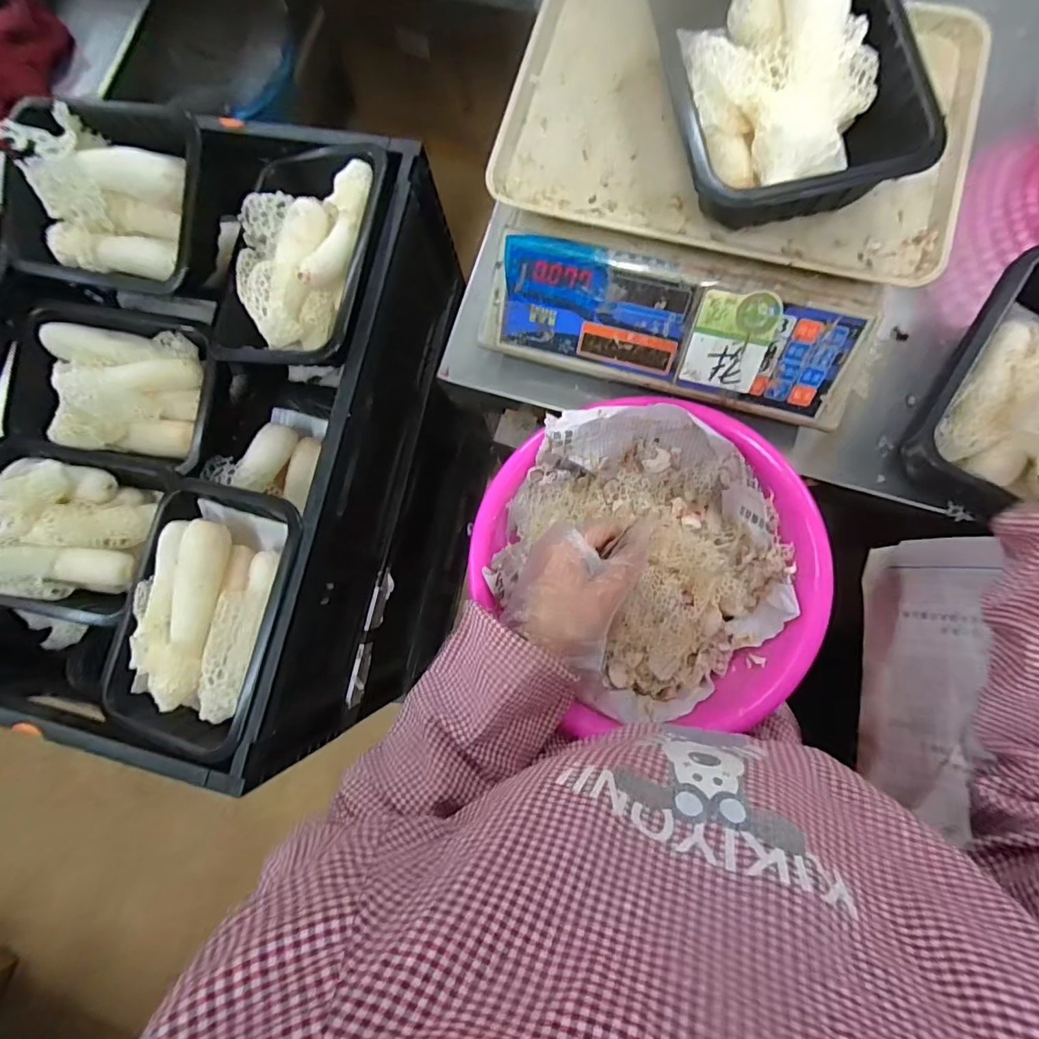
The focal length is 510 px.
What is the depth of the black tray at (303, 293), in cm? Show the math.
Edges: (324, 146), (270, 364)
Real span ≈ 21.4 cm
Span in pixels = sqrt((324 - 270)^2 + (364 - 146)^2) = 225 px
Depth = focal length * real span / span in pixels = 510 * 21.4 / 225 = 48.5 cm
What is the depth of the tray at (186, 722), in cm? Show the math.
Edges: (241, 491), (158, 747)
Real span ≈ 24.3 cm
Span in pixels = sqrt((241 - 158)^2 + (747 - 491)^2) = 269 px
Depth = focal length * real span / span in pixels = 510 * 24.3 / 269 = 46.1 cm
